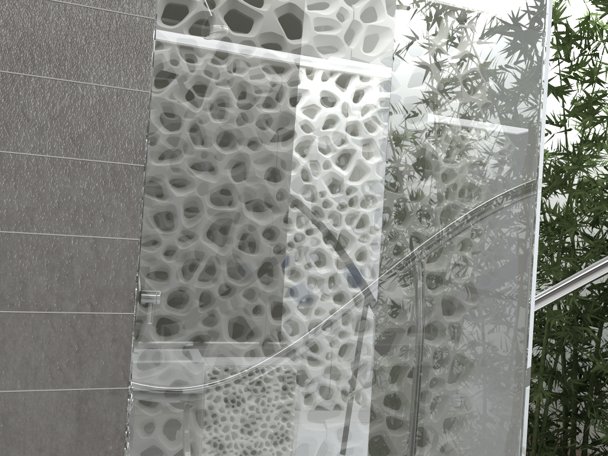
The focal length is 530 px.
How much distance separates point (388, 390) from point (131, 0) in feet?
2.98

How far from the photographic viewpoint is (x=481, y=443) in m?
1.18

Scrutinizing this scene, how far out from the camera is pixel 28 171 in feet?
2.92

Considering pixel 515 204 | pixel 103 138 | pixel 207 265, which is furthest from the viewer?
pixel 515 204

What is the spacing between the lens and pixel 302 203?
104 cm

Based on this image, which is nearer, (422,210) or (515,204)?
(422,210)

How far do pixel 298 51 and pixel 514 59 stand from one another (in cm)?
52

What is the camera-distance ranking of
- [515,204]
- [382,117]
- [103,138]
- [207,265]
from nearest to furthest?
1. [103,138]
2. [207,265]
3. [382,117]
4. [515,204]

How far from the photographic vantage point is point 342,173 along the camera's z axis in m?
1.07

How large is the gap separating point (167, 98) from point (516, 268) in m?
0.85

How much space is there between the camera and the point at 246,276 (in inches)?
39.8

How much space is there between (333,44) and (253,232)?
41 centimetres

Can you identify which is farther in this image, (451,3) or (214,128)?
(451,3)

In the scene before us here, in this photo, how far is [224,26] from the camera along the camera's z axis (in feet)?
3.26

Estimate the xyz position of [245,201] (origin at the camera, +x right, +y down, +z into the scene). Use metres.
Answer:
(-0.11, -0.05, 1.01)

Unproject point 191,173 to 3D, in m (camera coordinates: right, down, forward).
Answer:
(-0.21, -0.10, 0.98)

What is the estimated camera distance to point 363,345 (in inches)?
42.9

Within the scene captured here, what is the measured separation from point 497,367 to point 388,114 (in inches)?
24.4

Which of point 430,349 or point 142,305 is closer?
point 142,305

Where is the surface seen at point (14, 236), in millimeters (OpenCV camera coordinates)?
(-486, 14, 885)

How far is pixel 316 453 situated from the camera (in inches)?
41.7

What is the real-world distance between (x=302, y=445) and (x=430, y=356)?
330 millimetres

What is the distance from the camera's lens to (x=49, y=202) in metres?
0.90
